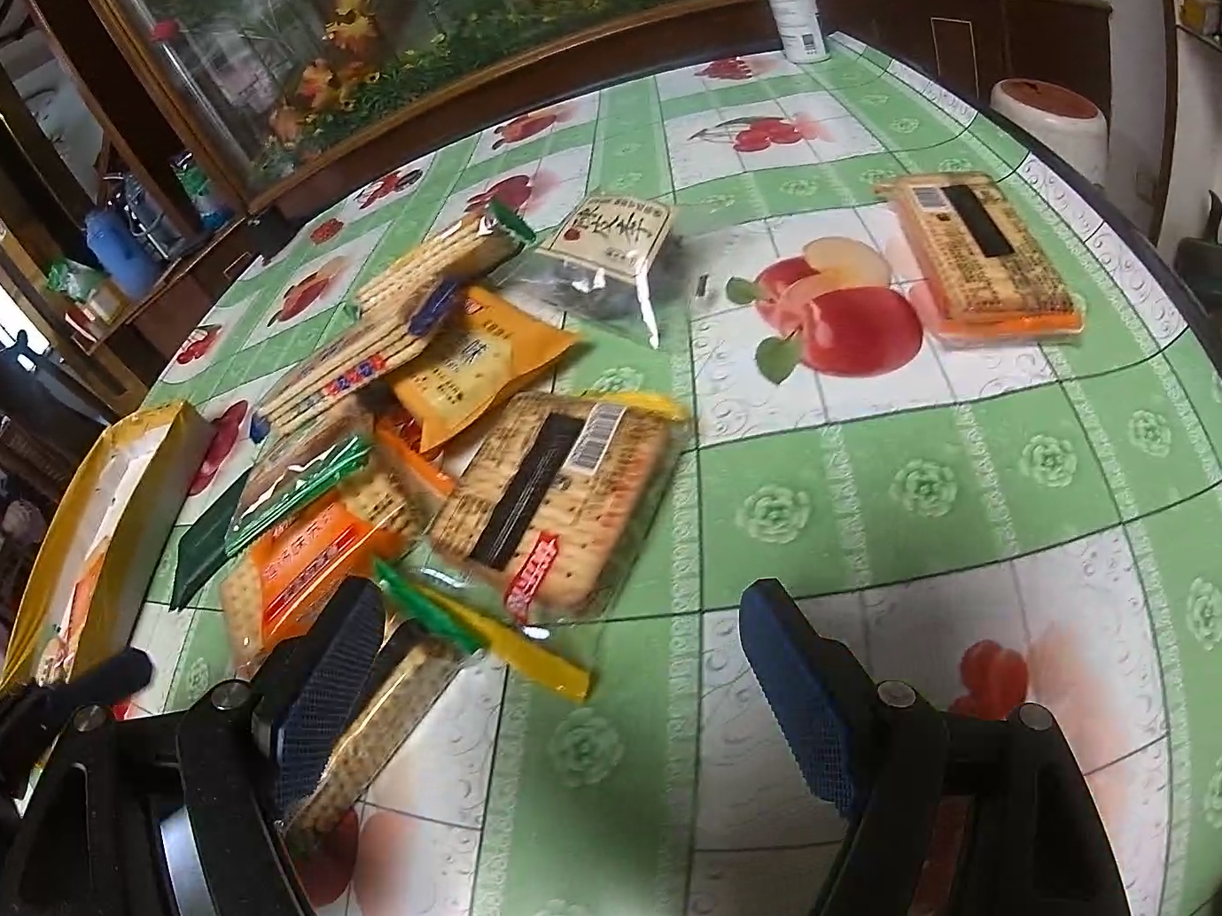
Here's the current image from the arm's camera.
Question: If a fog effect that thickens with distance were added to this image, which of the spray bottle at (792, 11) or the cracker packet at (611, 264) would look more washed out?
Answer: the spray bottle

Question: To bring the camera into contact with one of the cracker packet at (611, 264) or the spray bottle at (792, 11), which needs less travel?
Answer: the cracker packet

